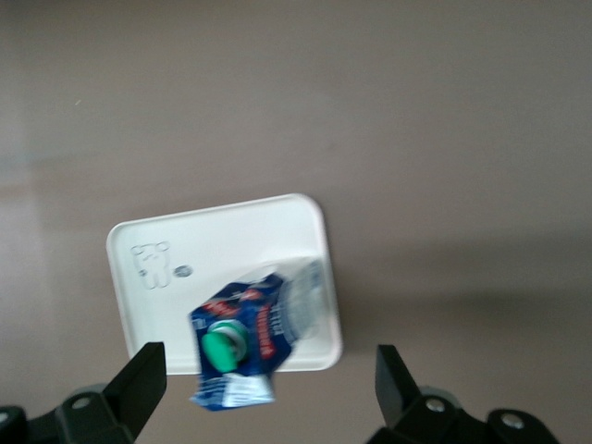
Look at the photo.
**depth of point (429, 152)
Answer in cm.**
Roughly 39.0 cm

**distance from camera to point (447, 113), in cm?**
Roughly 38.2 cm

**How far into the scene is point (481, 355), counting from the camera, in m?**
Roughly 0.399 m

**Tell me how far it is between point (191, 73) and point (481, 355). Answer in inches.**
Roughly 19.0 in

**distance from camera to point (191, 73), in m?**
Roughly 0.450 m

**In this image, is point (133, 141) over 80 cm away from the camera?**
No

